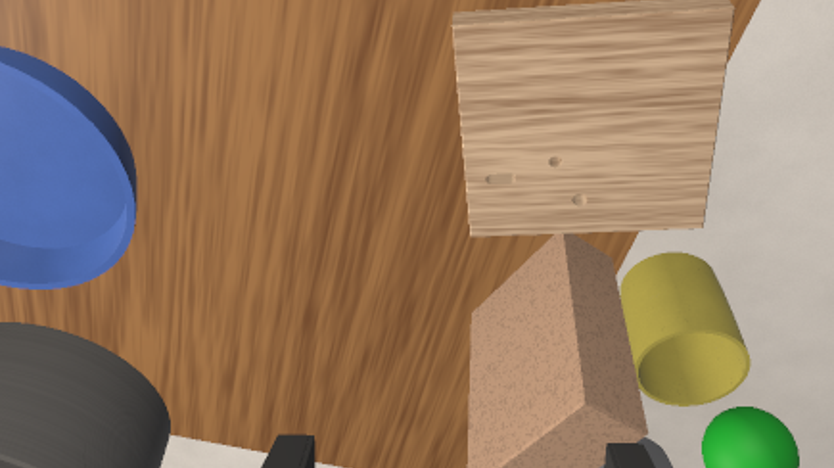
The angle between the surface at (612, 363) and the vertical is 0°.
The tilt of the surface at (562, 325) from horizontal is 90°.
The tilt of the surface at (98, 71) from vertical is 90°.
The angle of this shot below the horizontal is 51°.
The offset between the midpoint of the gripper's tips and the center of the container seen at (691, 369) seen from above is 5 in.
